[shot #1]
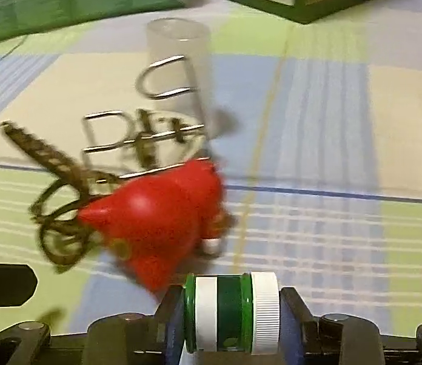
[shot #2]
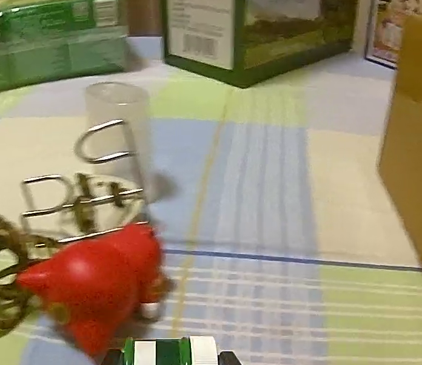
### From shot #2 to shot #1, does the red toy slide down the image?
no

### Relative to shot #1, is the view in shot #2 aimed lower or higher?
higher

